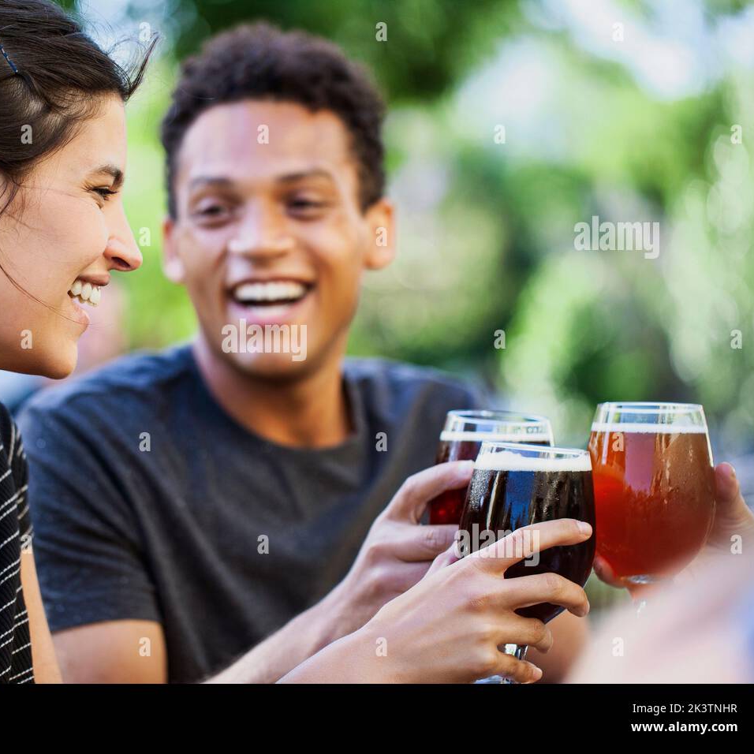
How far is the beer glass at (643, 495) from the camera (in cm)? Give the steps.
Edge pixels: (641, 401), (654, 581)
True size ≈ 12.0 cm
Size in the image = √((654 − 641)² + (581 − 401)²) = 180 px
Focal length ≈ 1330 px
Depth = focal length × true size ÷ size in the image = 1330 × 12.0 ÷ 180 = 88.7 cm
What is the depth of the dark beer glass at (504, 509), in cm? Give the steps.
Edge pixels: (526, 443), (526, 617)
True size ≈ 10.7 cm
Size in the image = 617 − 443 = 174 px
Depth = focal length × true size ÷ size in the image = 1330 × 10.7 ÷ 174 = 81.8 cm
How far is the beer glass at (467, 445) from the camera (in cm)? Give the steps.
Edge pixels: (438, 443), (553, 443)
True size ≈ 8.2 cm
Size in the image = 553 − 438 = 115 px
Depth = focal length × true size ÷ size in the image = 1330 × 8.2 ÷ 115 = 94.8 cm
